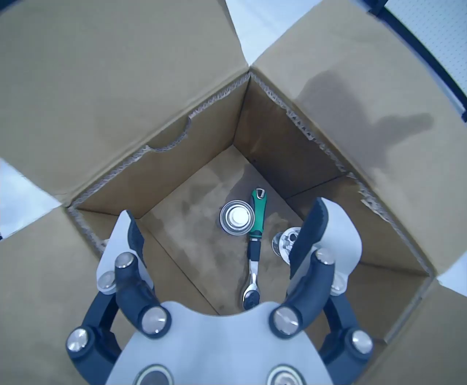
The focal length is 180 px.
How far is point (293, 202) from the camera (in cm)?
30.1
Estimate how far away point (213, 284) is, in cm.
28.8
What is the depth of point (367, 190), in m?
0.172
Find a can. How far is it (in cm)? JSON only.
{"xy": [237, 214], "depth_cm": 28.7}
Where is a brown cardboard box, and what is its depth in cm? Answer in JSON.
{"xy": [138, 106], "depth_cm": 14.5}
